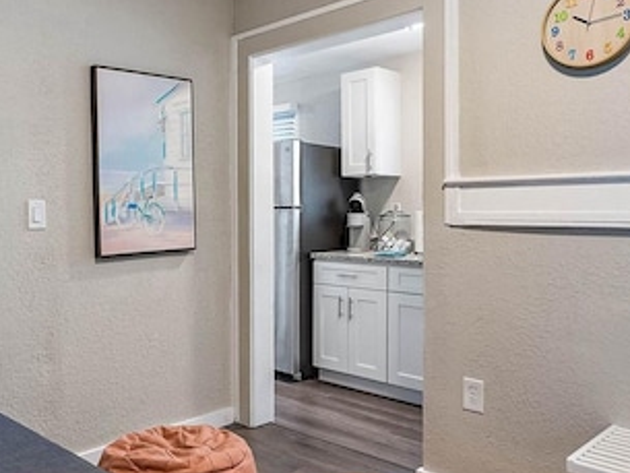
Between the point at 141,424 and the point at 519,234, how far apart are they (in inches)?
76.2

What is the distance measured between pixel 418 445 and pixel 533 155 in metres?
1.63

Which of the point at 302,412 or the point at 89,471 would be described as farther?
the point at 302,412

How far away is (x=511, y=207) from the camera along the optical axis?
2467mm

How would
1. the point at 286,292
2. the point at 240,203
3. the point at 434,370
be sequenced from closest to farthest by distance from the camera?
1. the point at 434,370
2. the point at 240,203
3. the point at 286,292

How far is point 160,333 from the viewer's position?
3.04m

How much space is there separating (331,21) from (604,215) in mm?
1492

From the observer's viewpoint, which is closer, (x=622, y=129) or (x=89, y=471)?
(x=89, y=471)

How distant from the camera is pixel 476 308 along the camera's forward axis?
257 cm

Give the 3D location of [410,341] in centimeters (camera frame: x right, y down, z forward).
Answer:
(57, 66, 396)

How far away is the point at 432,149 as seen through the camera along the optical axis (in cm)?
266

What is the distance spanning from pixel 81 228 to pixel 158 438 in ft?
3.65

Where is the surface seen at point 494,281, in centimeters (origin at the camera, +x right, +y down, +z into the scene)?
(68, 18, 252)

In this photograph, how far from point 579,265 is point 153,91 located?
198 centimetres

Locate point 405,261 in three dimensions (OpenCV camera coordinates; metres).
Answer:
(0.54, 0.16, 3.96)

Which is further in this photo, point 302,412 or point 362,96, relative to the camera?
point 362,96

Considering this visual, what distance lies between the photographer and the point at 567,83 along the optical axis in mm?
2351

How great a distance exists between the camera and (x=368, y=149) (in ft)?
15.3

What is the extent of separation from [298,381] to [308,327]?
0.39m

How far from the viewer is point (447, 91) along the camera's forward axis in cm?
260

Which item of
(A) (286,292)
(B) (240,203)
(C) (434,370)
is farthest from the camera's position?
(A) (286,292)

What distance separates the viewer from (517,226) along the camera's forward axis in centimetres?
245

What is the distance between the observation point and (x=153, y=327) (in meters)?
3.01
